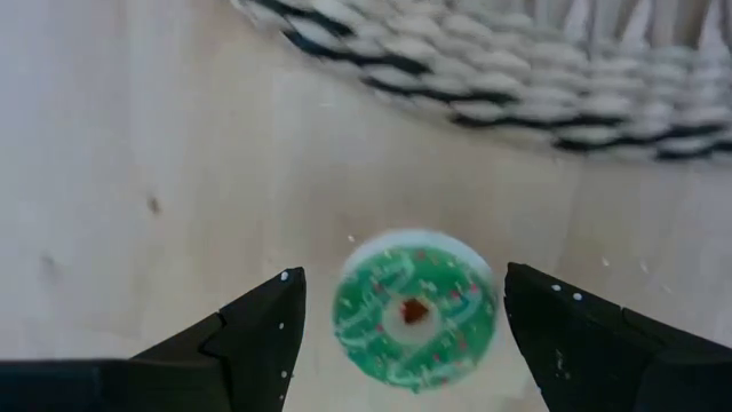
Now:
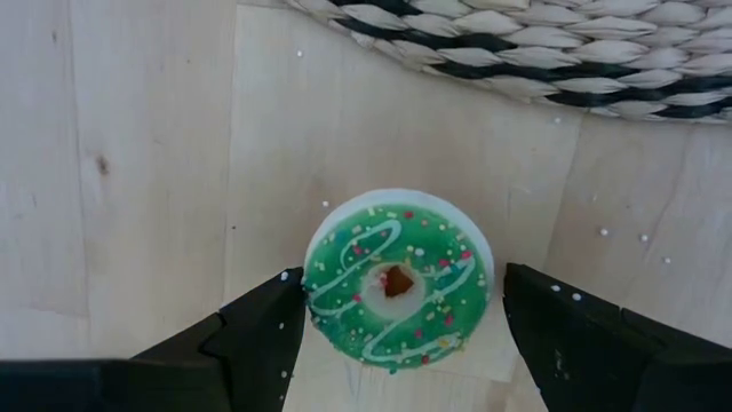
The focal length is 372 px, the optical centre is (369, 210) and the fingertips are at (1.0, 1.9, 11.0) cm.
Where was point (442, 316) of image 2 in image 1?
[456, 342]
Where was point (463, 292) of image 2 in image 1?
[474, 320]
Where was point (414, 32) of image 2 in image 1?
[431, 92]
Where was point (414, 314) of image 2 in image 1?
[431, 340]
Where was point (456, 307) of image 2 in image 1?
[468, 333]
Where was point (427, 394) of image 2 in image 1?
[446, 410]
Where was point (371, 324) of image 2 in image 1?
[393, 349]
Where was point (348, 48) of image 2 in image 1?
[370, 104]
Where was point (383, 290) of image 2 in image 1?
[403, 319]
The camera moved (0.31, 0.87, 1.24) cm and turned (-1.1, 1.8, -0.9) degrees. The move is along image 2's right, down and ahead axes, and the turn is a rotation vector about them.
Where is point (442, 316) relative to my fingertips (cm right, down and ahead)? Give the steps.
In image 1: (456, 342)
Lens distortion: small, but the parallax is too slight for a reliable depth
Depth by eye ≈ 9.2 cm
Right of the camera = (x − centre x) × depth / focal length = (442 − 369) × 9.2 / 372 = 1.8 cm
Down from the camera = (y − centre y) × depth / focal length = (316 − 210) × 9.2 / 372 = 2.6 cm
From the fingertips = (right, down, depth) − fingertips = (1.8, 2.6, 9.2) − (1.0, 1.9, 11.0) = (0.8, 0.7, -1.8) cm
Would the fingertips close on that exact spot? yes
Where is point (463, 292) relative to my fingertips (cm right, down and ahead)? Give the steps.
In image 1: (474, 320)
Lens distortion: small
With the camera's turn undone = (474, 320) rotated by (1.1, -1.8, 0.9) degrees = (459, 313)
Parallax in y = 313 − 292 = 21 px
Pixels from centre = 313 − 210 = 103 px
Depth = (focal length × move down − pixels from centre × move ahead) / parallax = (372 × 0.87 − 103 × 1.24) / 21 = (323.64 − 127.72) / 21 = 195.92 / 21 = 9.3 cm
Right of the camera = (x − centre x) × depth / focal length = (463 − 369) × 9.3 / 372 = 2.4 cm
Down from the camera = (y − centre y) × depth / focal length = (292 − 210) × 9.3 / 372 = 2.1 cm
From the fingertips = (right, down, depth) − fingertips = (2.4, 2.1, 9.3) − (1.0, 1.9, 11.0) = (1.4, 0.2, -1.7) cm
Would the fingertips close on that exact spot? yes
